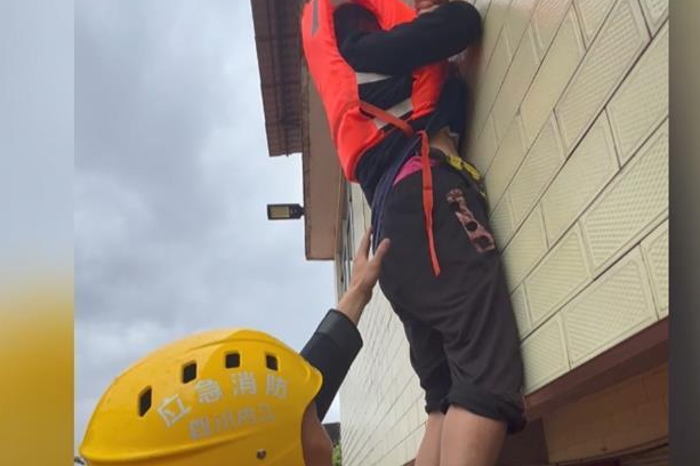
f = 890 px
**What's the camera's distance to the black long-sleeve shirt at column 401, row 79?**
63.0 inches

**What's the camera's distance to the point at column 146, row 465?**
43.5 inches

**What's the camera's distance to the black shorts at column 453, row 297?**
60.7 inches

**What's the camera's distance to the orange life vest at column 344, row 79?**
62.7 inches

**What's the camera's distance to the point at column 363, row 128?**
64.9 inches

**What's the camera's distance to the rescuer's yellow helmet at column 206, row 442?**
44.3 inches

